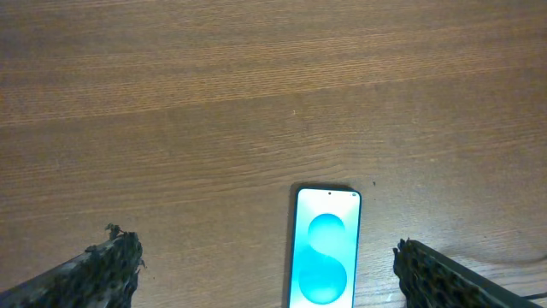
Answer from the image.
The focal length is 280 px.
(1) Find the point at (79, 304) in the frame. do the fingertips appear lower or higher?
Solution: Higher.
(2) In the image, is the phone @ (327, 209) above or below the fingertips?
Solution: Above.
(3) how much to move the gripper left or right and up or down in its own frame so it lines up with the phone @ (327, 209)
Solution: Right: 6.2 cm, down: 12.4 cm.
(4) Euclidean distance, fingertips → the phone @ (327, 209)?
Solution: Roughly 23.3 cm.
